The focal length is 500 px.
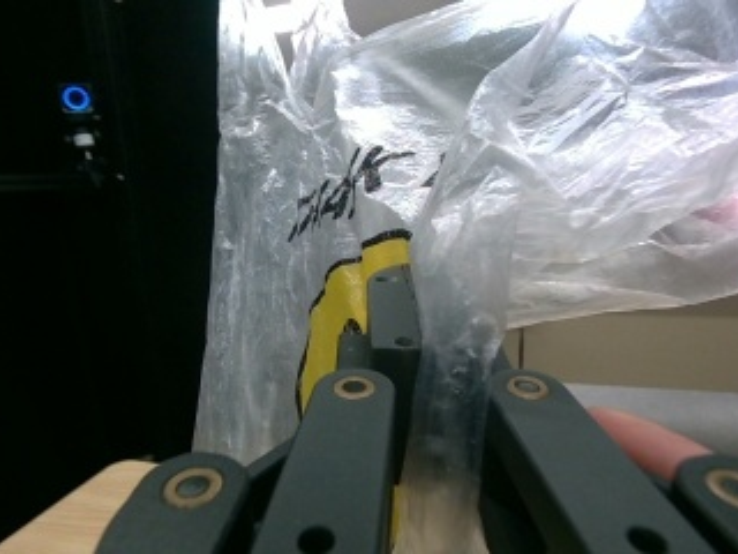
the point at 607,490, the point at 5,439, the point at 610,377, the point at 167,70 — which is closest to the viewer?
the point at 607,490

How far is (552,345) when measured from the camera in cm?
155.5

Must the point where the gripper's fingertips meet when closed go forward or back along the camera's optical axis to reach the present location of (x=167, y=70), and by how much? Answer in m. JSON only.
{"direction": "forward", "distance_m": 1.200}

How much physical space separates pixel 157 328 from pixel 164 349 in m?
0.06

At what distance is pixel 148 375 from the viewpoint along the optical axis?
141.8 centimetres

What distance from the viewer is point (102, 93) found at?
1294mm

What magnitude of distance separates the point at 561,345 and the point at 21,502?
151.8cm

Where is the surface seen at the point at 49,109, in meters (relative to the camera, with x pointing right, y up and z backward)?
(-0.831, 0.435, -1.295)

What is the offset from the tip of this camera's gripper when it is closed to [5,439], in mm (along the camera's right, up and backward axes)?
(-865, -377, -1062)

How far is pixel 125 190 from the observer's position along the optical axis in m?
1.33

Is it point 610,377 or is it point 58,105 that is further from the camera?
point 610,377

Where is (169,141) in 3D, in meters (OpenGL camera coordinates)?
(-0.539, 0.364, -1.350)

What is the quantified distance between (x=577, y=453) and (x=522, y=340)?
159.2cm

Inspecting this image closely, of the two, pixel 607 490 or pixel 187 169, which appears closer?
pixel 607 490

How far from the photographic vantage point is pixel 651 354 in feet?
4.89

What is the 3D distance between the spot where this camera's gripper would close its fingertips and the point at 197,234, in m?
1.37

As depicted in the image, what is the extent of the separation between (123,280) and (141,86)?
52.2 cm

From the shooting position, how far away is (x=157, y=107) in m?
1.33

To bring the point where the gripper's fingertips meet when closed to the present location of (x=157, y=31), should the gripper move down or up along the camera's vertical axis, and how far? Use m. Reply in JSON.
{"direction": "up", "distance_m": 0.645}

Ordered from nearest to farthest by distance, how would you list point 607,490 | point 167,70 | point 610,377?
point 607,490 → point 167,70 → point 610,377

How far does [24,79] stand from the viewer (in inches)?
48.59

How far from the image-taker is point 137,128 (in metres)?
1.35

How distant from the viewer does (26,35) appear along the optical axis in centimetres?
123.8

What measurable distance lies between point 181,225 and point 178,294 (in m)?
0.20

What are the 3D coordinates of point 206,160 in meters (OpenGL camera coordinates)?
(-0.437, 0.313, -1.346)

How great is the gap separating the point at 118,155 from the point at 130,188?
0.284 ft

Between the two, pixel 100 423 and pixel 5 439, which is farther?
pixel 100 423
